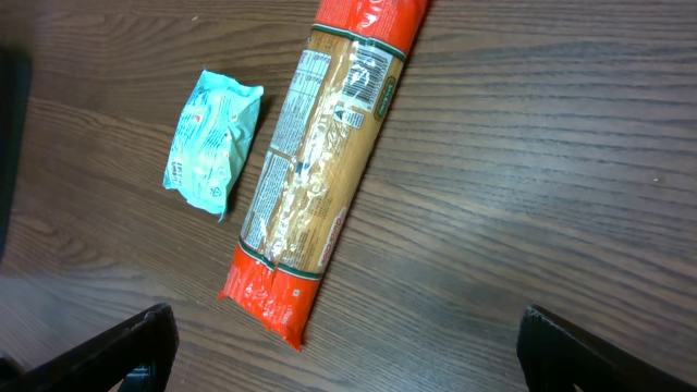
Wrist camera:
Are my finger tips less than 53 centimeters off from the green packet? Yes
